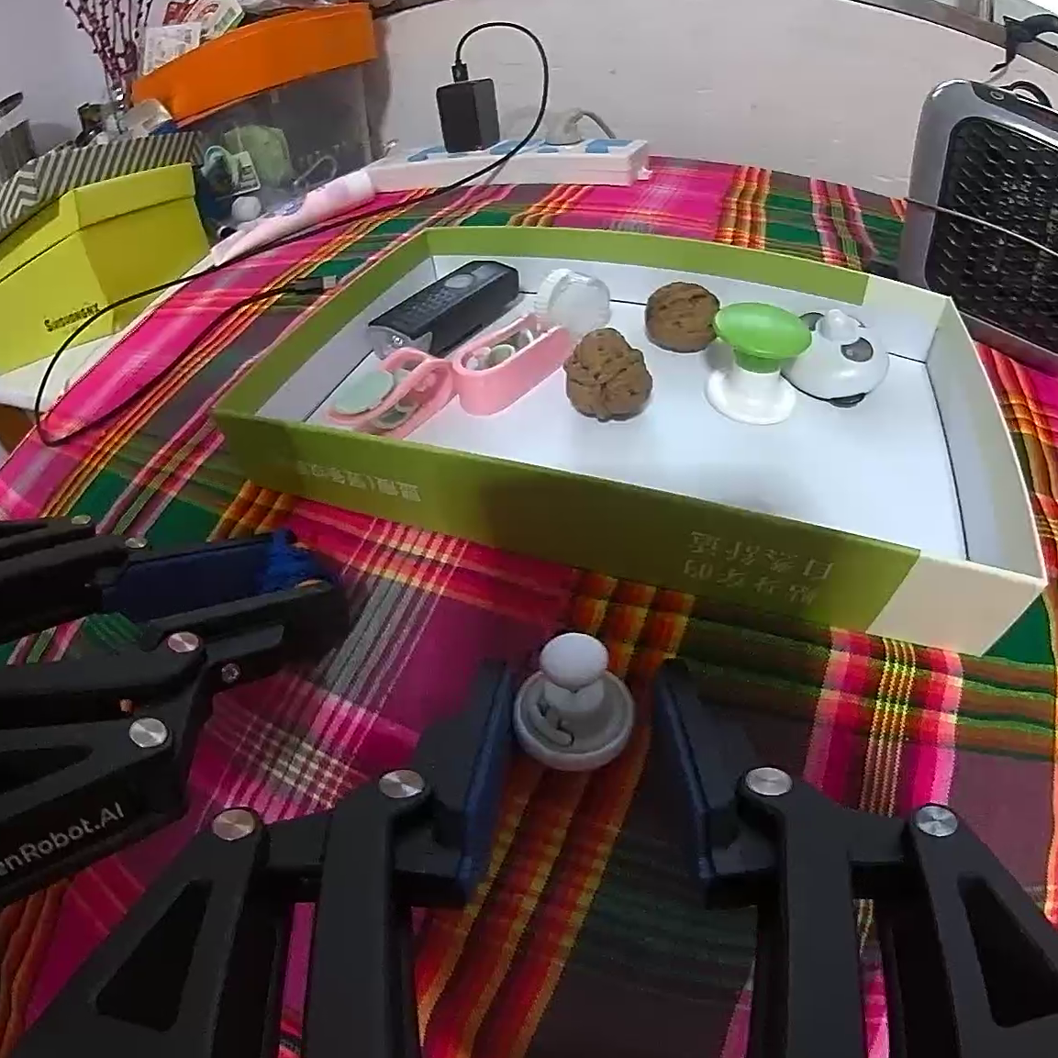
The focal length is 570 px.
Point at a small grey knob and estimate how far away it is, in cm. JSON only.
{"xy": [574, 715], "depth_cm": 10.6}
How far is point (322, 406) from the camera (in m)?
0.203
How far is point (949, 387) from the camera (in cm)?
17.7
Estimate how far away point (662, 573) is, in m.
0.139
